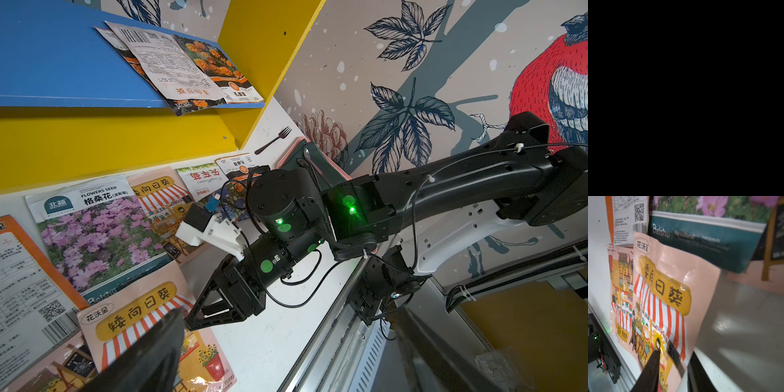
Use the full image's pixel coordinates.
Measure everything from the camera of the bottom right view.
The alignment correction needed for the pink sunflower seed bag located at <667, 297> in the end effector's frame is 0.00 m left and 0.04 m up.
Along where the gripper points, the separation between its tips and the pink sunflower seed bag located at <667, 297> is 0.02 m.
